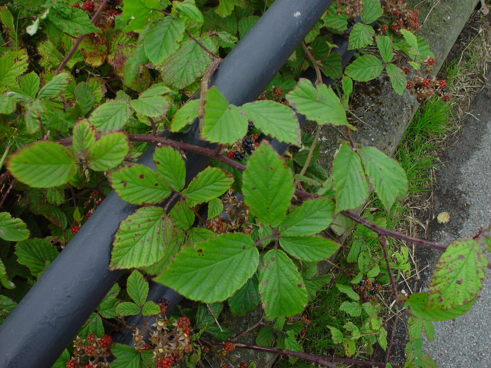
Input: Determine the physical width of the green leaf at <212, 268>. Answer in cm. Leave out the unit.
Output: 5.1
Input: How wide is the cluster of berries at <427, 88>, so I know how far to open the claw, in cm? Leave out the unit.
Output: 6.4
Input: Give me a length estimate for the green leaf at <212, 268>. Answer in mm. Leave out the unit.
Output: 88
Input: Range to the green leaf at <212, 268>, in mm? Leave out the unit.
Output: 349
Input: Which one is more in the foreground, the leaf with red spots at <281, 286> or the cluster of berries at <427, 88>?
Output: leaf with red spots
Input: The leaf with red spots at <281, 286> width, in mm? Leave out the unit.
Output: 39
